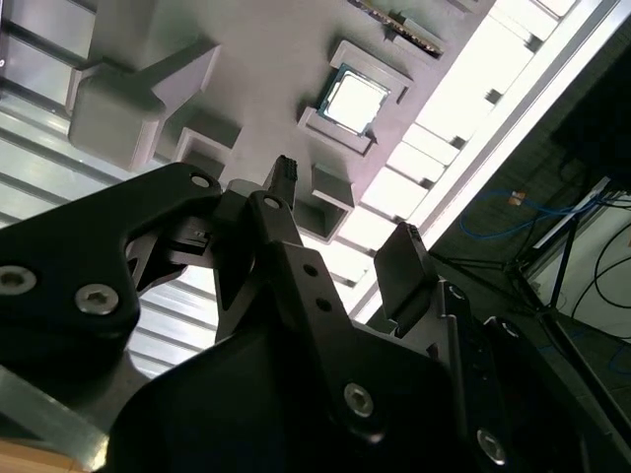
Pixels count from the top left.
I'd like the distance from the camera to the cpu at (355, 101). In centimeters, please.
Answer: 26.2 cm
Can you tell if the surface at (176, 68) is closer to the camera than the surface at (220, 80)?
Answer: yes
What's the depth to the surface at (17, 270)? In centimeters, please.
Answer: 6.2 cm
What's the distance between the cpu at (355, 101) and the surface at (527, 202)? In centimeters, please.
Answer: 124.7 cm
